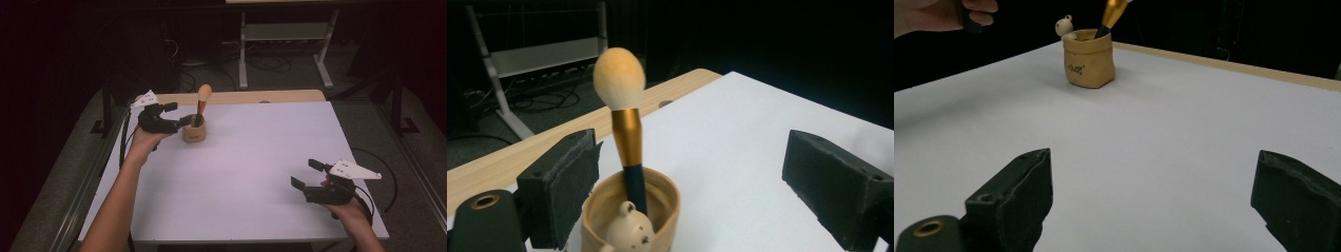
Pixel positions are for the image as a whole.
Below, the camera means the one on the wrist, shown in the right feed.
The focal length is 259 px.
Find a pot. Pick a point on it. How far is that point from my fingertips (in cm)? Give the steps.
Where the fingertips would meet: at (1146, 157), depth ≈ 11.2 cm
Pot: at (1088, 58), depth ≈ 39.4 cm
Forward = object depth − fingertip depth = 39.4 − 11.2 = 28.2 cm
Right of the fingertips ≈ -6.7 cm
Down from the fingertips ≈ -13.4 cm
Total distance = √(forward² + right² + down²) = √(28.2² + (-6.7)² + (-13.4)²) = 31.9 cm
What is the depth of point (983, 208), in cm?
6.1
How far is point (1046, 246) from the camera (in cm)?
19.3
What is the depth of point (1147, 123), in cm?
32.3
